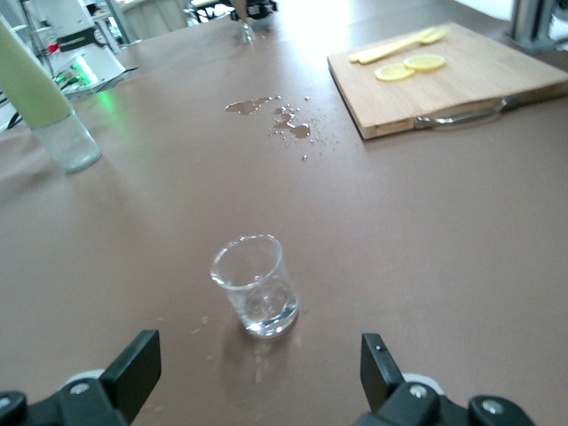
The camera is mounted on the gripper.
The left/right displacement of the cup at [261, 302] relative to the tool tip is 0.2 in left.
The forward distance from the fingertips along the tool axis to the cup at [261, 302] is 2.5 in.
